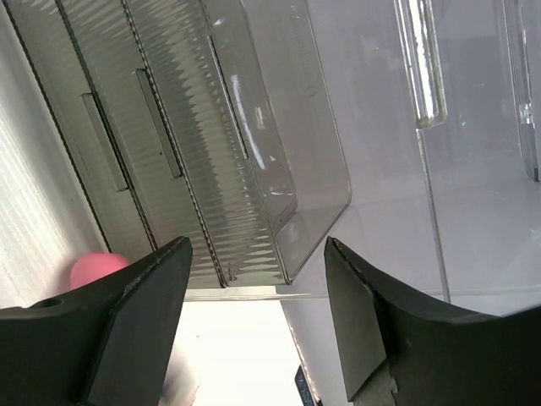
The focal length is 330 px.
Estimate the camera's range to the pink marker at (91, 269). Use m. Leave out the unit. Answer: 0.231
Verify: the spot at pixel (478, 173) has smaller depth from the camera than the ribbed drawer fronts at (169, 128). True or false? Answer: false
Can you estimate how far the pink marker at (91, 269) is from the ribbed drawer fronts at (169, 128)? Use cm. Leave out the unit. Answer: 11.4
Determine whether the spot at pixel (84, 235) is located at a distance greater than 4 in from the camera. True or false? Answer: true
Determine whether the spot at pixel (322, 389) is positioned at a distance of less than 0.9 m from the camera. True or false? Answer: true
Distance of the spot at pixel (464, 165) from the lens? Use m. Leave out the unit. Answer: 0.303
